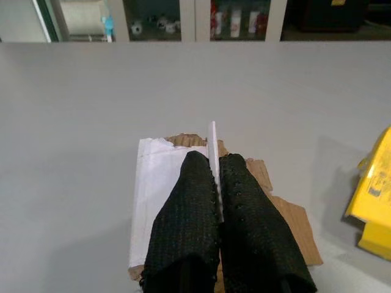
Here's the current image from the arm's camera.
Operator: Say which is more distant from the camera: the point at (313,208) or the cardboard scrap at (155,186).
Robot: The point at (313,208)
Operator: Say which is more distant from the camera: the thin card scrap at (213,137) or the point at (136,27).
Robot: The point at (136,27)
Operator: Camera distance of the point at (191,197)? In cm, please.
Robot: 6.6 cm
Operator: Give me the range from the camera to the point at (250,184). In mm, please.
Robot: 74 mm
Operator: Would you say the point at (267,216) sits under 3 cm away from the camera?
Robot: No
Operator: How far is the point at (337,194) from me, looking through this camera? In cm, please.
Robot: 21.0 cm
